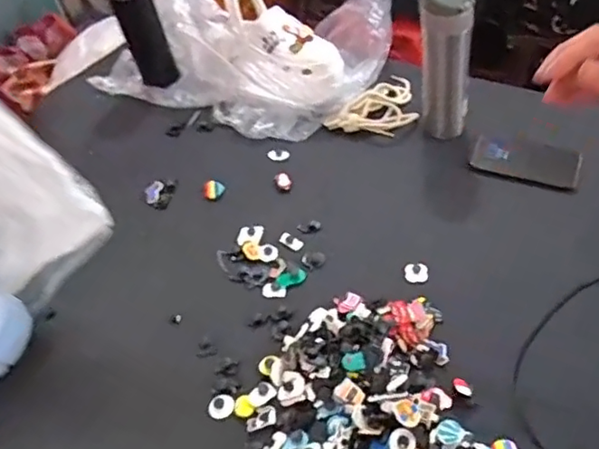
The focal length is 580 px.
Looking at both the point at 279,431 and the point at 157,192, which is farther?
the point at 157,192

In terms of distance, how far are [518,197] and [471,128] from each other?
0.434 feet

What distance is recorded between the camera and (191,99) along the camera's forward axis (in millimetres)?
946

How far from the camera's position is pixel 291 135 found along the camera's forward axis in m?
0.88

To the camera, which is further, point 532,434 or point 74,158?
point 74,158

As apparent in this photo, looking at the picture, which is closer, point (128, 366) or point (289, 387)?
point (289, 387)

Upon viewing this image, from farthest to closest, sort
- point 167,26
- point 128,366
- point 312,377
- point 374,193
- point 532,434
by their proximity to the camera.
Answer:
point 167,26
point 374,193
point 128,366
point 312,377
point 532,434

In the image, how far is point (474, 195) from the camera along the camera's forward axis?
2.487 ft

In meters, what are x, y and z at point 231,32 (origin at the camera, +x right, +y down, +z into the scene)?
(-0.102, -0.295, 0.899)

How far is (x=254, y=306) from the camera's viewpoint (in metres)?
0.70

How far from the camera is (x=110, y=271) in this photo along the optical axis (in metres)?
0.75

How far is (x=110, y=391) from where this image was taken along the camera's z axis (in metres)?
0.67

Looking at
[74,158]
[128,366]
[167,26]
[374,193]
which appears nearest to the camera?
[128,366]

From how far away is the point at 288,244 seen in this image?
75.0cm

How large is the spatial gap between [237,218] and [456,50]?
365 millimetres

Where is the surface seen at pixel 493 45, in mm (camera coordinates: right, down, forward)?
(588, -543, 1668)

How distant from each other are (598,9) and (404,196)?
101.2cm

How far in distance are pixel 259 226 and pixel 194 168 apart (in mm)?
154

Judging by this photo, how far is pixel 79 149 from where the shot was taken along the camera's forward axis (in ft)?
2.86

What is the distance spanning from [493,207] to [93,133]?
0.59 metres

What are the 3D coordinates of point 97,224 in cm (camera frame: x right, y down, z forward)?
(-19.1, -0.2, 59.5)

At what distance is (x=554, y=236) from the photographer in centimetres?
72.8

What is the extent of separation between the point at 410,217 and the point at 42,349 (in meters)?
0.46
